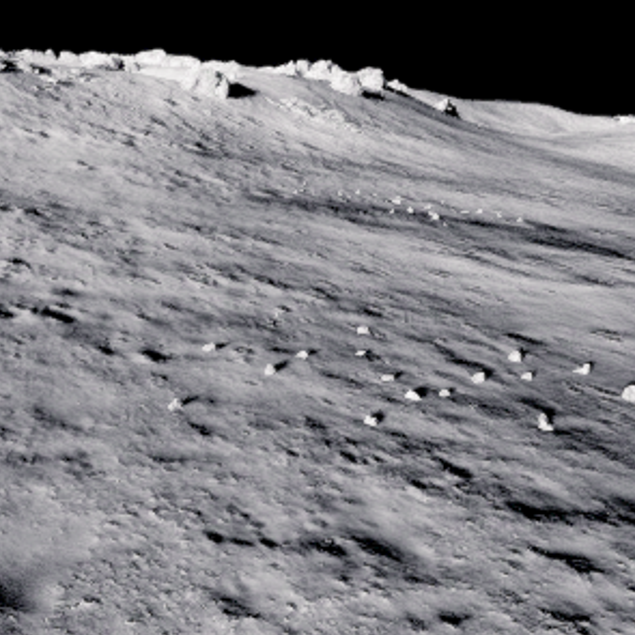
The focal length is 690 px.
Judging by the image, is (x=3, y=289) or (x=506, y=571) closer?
(x=506, y=571)

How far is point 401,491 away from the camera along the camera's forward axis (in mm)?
9346

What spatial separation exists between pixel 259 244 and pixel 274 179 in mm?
16978

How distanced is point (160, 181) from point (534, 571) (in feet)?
102

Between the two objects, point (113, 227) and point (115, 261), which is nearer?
point (115, 261)

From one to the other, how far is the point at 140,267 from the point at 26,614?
547 inches

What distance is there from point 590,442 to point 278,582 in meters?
6.37

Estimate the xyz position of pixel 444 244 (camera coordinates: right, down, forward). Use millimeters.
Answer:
(5203, -2822, 27673)

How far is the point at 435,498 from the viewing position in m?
9.21

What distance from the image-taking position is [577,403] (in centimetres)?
1278

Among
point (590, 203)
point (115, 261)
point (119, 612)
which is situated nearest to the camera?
point (119, 612)

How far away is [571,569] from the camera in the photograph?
7.74m

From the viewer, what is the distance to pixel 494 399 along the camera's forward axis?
12.7 m

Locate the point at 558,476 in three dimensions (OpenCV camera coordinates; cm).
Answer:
(370, 244, 995)

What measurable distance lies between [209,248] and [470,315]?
9.07 metres

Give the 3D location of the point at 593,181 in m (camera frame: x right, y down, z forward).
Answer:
(23.33, -11.20, 57.25)

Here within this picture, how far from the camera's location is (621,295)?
71.2ft

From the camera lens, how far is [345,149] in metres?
54.9

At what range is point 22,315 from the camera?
51.2 feet

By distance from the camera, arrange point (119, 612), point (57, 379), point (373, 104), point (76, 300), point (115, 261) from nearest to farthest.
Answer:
point (119, 612) < point (57, 379) < point (76, 300) < point (115, 261) < point (373, 104)

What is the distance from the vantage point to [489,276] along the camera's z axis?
22.8 meters

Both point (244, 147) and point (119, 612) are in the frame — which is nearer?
point (119, 612)

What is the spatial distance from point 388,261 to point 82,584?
17.7 meters
